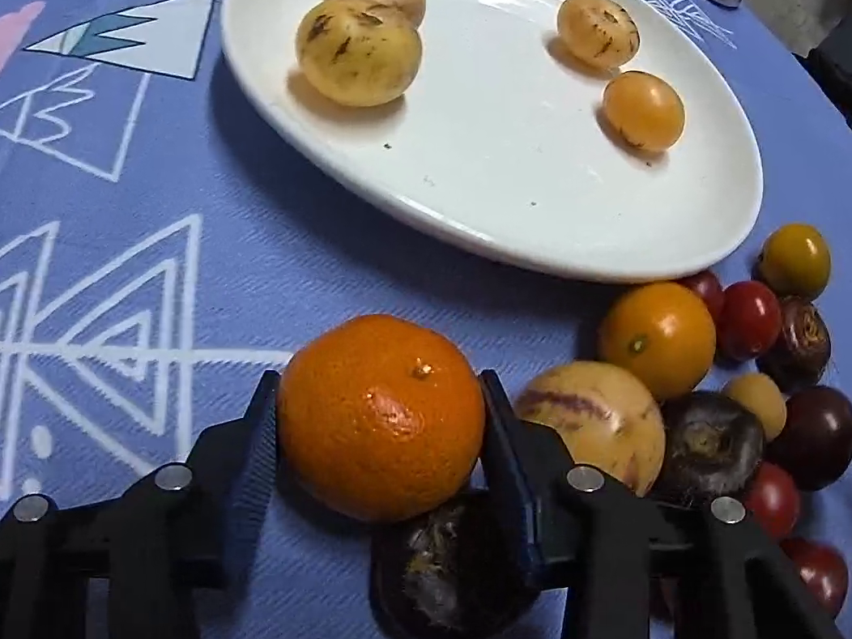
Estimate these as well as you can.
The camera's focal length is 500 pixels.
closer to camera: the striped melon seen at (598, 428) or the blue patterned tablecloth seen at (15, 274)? the striped melon
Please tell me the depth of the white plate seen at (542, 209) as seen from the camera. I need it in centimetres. 17.4 centimetres
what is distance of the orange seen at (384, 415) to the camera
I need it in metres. 0.090 metres
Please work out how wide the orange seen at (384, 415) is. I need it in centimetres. 4.4 centimetres
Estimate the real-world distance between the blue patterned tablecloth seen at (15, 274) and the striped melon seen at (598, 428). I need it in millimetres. 177 millimetres
